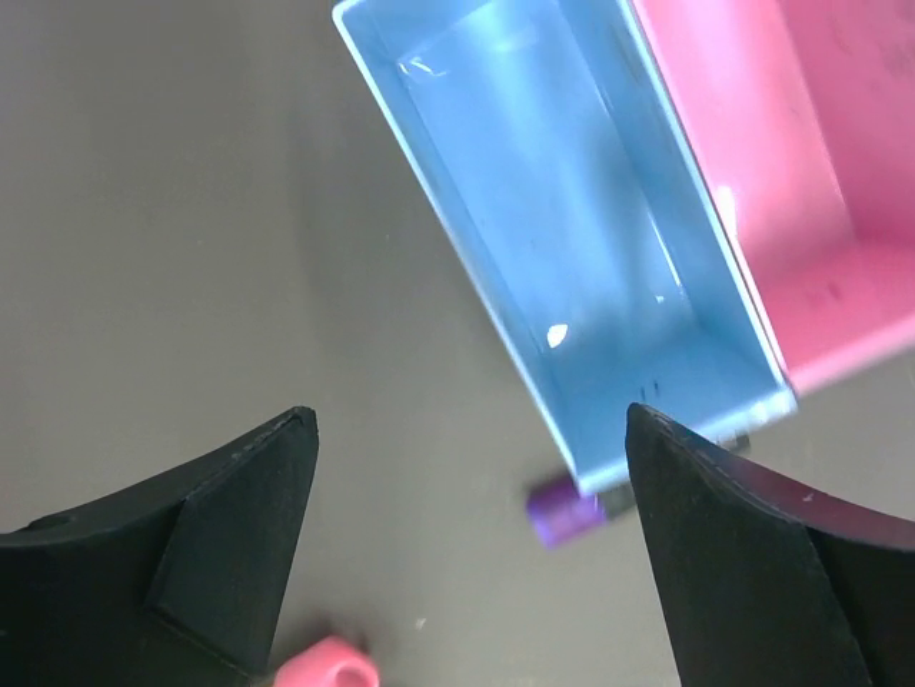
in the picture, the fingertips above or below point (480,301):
below
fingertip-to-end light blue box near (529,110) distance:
13.6 centimetres
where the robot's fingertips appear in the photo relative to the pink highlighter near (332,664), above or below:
above
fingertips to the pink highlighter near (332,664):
19.4 centimetres
